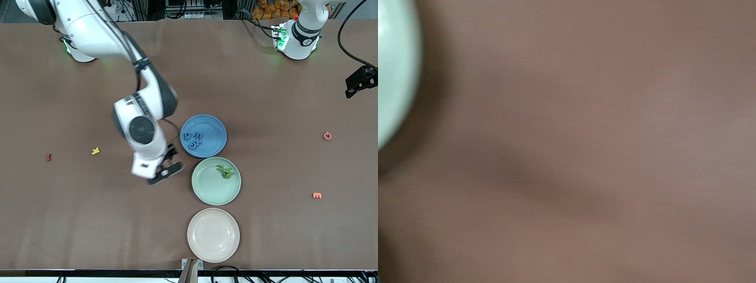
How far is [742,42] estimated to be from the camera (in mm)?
255

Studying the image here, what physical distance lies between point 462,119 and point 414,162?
5.1cm

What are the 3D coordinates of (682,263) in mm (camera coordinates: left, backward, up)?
(-92, -273, -97)

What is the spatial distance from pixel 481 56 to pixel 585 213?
0.460 feet

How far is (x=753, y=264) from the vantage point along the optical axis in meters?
0.268

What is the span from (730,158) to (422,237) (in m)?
0.248

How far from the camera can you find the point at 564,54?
0.265 metres

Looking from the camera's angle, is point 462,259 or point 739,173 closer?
point 739,173

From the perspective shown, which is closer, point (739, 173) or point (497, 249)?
point (739, 173)

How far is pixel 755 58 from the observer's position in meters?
0.255

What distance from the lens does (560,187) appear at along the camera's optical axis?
0.276 meters

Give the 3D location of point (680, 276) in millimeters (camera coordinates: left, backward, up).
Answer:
(-92, -274, -109)

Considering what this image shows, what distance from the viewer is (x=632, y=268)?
0.276 m

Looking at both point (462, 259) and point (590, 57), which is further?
point (462, 259)

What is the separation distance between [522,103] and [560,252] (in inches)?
4.74

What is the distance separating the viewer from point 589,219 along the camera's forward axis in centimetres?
27.6

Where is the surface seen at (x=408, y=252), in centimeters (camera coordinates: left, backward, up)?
(12.5, -28.9, -8.8)

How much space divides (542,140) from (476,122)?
2.02 inches

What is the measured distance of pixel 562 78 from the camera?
0.267m

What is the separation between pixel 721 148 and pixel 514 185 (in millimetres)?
161

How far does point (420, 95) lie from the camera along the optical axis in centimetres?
27.7
